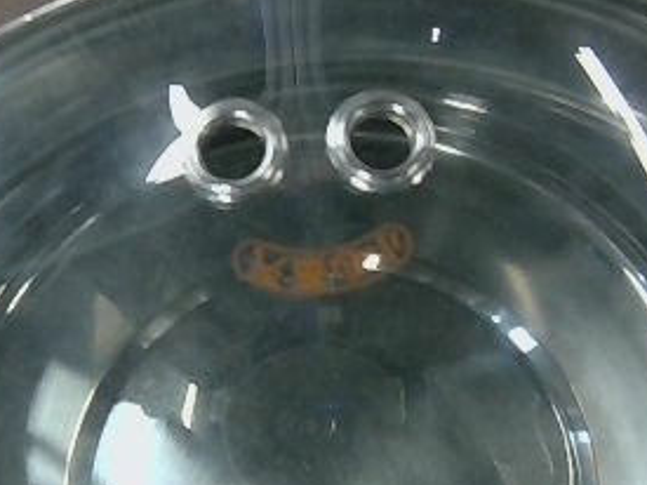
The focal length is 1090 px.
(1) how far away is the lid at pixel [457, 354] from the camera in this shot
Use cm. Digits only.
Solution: 28.4
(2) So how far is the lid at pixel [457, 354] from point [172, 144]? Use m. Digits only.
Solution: 0.105
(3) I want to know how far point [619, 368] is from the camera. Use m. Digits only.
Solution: 0.272
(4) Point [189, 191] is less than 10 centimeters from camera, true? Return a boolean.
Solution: False
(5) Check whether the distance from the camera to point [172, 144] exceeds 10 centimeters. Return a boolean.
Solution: True
